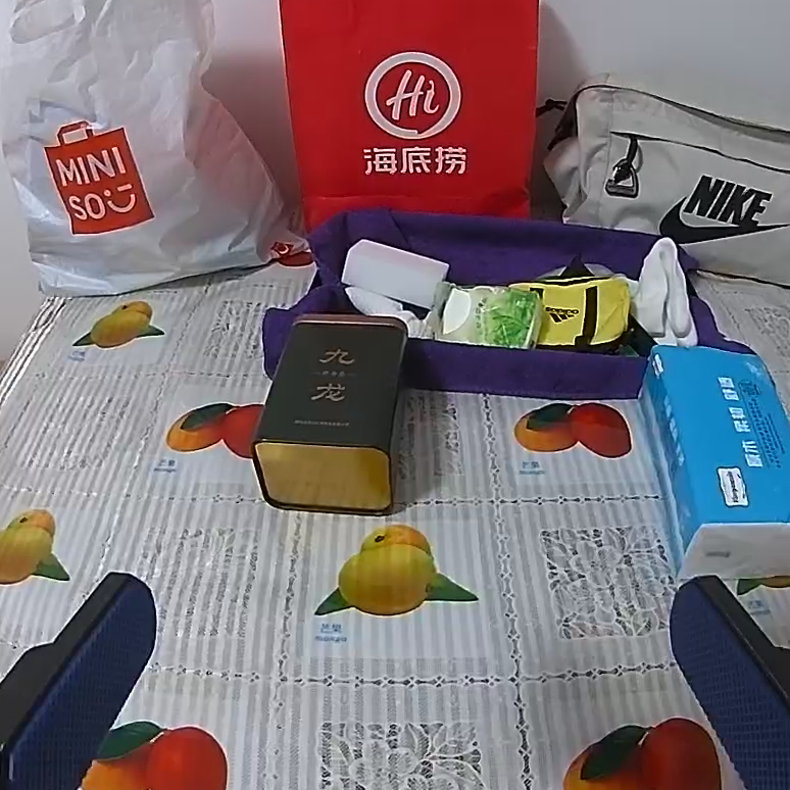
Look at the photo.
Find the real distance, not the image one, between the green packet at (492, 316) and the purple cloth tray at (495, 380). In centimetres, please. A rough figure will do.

About 5 cm.

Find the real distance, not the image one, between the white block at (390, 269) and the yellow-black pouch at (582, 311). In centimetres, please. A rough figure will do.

About 16 cm.

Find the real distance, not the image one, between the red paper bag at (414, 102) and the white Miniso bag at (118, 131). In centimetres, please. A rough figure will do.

About 26 cm.

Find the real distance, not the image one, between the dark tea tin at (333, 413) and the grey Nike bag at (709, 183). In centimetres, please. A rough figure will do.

About 45 cm.

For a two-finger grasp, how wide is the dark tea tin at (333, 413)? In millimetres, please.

About 78 mm.

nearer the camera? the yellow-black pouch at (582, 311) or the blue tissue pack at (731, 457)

The blue tissue pack.

